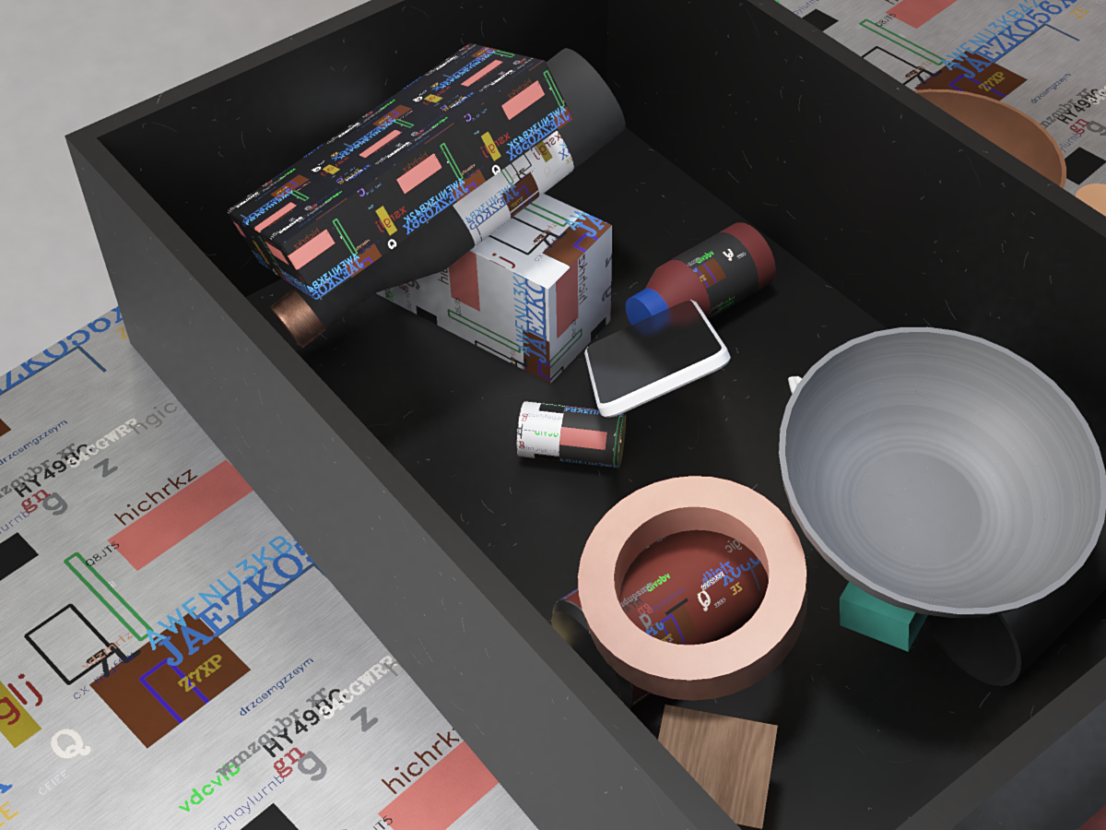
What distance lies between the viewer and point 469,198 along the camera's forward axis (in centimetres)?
89.8

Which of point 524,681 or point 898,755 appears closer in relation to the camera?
point 524,681

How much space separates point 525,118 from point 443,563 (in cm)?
27.1

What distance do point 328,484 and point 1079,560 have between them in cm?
36.7

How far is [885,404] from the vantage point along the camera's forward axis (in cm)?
82.1

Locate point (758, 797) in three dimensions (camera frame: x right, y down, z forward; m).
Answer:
(0.096, 0.179, 0.736)

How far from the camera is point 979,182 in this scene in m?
0.876

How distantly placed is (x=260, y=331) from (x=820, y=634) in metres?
0.342

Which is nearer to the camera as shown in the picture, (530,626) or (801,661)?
(530,626)

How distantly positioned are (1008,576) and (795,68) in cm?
35.3

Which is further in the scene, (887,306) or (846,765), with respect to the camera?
(887,306)

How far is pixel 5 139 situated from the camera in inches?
97.22

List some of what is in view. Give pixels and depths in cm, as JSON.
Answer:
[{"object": "battery", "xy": [570, 434], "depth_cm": 91.8}, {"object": "block", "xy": [723, 759], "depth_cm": 74.9}]

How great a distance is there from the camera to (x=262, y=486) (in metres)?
0.913

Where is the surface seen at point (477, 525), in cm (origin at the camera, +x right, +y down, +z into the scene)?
(-4.4, 6.4, 91.2)

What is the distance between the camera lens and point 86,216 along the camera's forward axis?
2.348 metres

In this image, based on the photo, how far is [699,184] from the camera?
3.626 feet

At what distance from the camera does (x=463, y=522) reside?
0.913m
